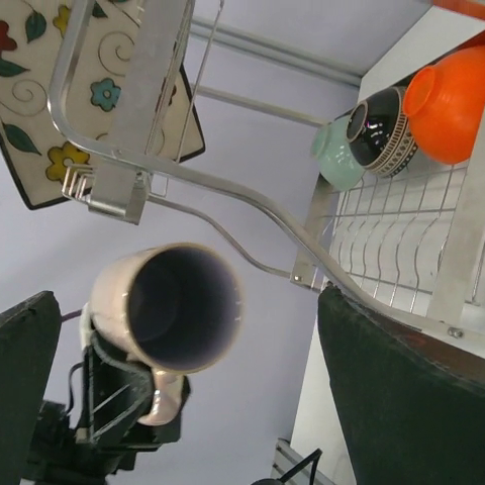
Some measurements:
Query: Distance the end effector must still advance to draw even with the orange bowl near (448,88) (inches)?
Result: 10.4 inches.
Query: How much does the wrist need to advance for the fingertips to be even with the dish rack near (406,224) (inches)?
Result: 9.6 inches.
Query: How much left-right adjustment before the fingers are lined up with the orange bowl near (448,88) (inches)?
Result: 8.9 inches to the right.
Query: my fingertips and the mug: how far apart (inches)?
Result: 8.3 inches.
